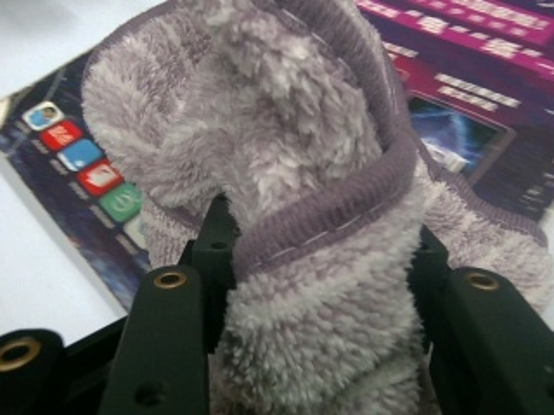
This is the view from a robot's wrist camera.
Of the two, the surface at (340, 294) and the surface at (471, 66), which is closest to the camera? -> surface at (340, 294)
Figure out the depth difference between the surface at (187, 199) and the closer surface at (298, 325)
Use cm. A rough figure will do. -> 3
Out of the surface at (442, 59) and the surface at (154, 225), which is closer in? -> surface at (154, 225)
I'd like the distance from the camera to the surface at (440, 331). Use cm. A rough figure will do. -> 7
Estimate the real-world distance between the surface at (340, 294) and the surface at (471, 66). Use cm. A rough figure will do. -> 14
Between the surface at (442, 59) and the surface at (298, 325), how far is it, in cm? A rough figure will do. -> 14
